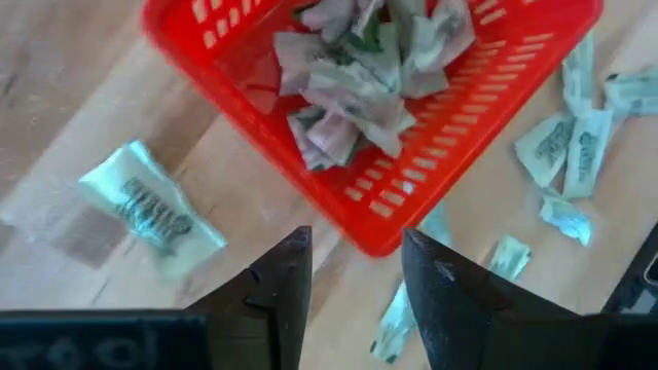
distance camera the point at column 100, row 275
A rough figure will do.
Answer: ~15 cm.
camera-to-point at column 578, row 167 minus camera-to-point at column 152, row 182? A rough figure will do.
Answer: ~8 cm.
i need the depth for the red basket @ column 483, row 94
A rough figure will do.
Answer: ~15 cm.
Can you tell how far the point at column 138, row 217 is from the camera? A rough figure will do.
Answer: ~15 cm.
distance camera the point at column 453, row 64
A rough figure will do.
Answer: ~18 cm.
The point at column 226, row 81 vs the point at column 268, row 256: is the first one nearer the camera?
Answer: No.
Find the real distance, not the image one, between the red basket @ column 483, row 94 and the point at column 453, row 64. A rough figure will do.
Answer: ~4 cm.
